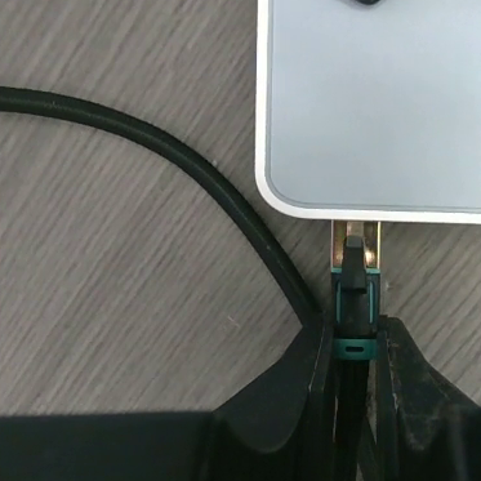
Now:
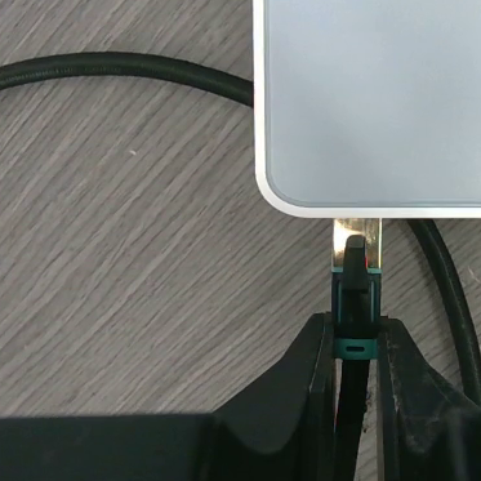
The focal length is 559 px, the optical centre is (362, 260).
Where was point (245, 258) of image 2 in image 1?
[10, 351]
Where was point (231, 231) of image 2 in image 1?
out of view
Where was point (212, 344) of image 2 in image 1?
out of view
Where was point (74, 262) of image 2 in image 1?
out of view
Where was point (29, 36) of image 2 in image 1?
out of view
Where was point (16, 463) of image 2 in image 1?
on the gripper
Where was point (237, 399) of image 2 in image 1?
on the gripper
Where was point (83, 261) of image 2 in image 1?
out of view
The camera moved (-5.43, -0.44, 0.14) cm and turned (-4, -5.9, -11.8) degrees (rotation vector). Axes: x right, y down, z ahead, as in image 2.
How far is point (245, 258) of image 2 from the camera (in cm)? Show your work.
Same point in image 1: (10, 351)
Lens distortion: small
With the camera's turn undone = (10, 351) rotated by (4, 5.9, 11.8) degrees = (80, 244)
Disparity in x = 80 - 245 = -165 px
Pixels from centre = 80 - 362 = -282 px
Depth = (focal length · move right - pixels from centre · move ahead) / disparity = (559 · (-5.43) - (-282) · 0.14) / (-165) = (-3035.37 - (-39.48)) / (-165) = -2995.89 / (-165) = 18.2 cm
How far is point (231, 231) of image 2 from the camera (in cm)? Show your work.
Same point in image 1: out of view, so can't triangulate
Depth by eye ≈ 17.7 cm
